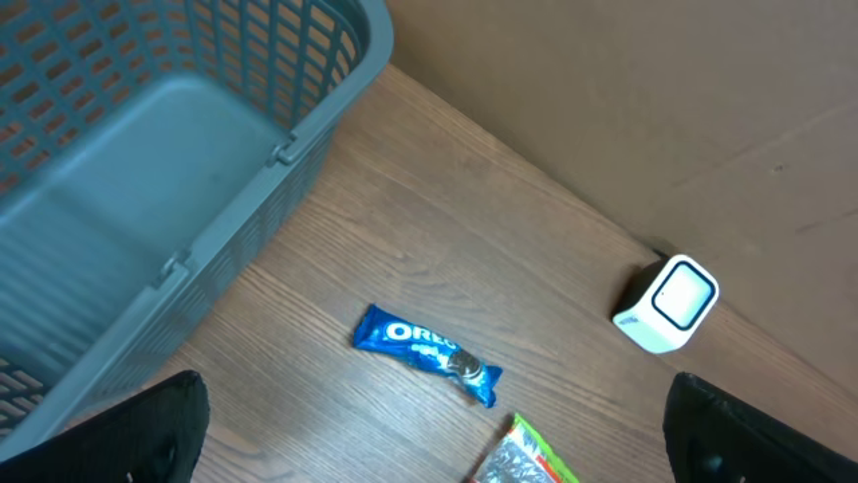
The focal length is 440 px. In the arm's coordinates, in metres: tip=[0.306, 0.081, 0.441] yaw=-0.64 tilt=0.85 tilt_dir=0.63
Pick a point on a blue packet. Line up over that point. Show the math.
Blue packet: at (389, 336)
Spot straight below the gripper: (304, 398)
Error right in the image ≈ 0.088 m
Error up in the image ≈ 0.071 m
Image right, in the arm's axes = (cos(yaw), sin(yaw)) = (cos(-0.64), sin(-0.64)) = (0.802, -0.597)
Image up, in the arm's axes = (-sin(yaw), cos(yaw)) = (0.597, 0.802)
Move = error right × image right + error up × image up = 0.088 × (0.802, -0.597) + 0.071 × (0.597, 0.802) = (0.113, 0.004) m
New position = tip + move = (0.306, 0.081) + (0.113, 0.004) = (0.419, 0.085) m
Length of the move = √(0.113² + 0.004²) = 0.113 m
Lined up before moving (within 0.02 m)? 0.113 ≥ 0.02, so no
